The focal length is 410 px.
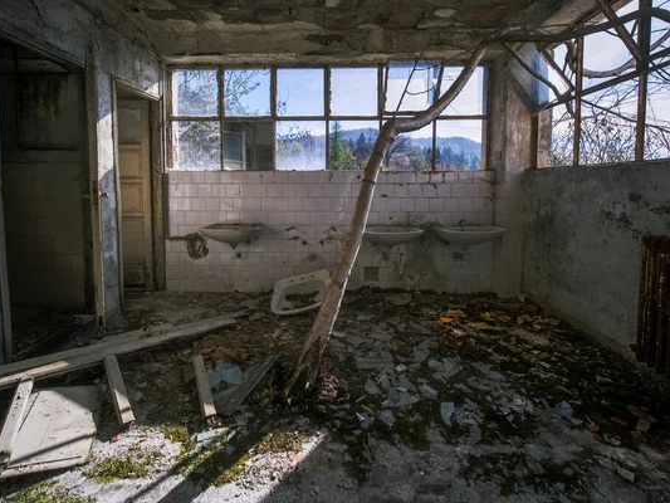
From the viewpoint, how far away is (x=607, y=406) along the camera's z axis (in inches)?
97.8

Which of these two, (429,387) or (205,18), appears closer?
(429,387)

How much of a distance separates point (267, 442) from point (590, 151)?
3439 millimetres

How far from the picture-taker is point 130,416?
2.27 m

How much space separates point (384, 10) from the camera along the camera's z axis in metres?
3.94

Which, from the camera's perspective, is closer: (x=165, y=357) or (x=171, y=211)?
(x=165, y=357)

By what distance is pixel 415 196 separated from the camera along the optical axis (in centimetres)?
478

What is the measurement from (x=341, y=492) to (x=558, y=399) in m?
1.56

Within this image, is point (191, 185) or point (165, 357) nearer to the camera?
point (165, 357)

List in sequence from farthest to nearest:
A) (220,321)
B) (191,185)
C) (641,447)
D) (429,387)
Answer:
(191,185), (220,321), (429,387), (641,447)

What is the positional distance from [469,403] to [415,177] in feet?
9.30

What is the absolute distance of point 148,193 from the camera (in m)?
4.75

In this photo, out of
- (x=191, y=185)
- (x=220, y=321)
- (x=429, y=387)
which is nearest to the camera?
(x=429, y=387)

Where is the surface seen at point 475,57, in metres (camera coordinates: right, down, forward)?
(0.89, -1.23, 2.65)

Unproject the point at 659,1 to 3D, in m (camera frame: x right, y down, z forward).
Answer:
(2.17, -1.67, 2.83)

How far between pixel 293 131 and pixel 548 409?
3.77 meters

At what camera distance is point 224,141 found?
16.0ft

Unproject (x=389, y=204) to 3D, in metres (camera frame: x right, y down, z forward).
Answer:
(0.62, -0.55, 4.80)

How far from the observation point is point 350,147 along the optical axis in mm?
4842

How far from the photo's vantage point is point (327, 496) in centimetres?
179

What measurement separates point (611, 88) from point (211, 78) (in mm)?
4015

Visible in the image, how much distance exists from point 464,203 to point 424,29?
6.31 ft

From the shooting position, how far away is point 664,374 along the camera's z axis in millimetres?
2512
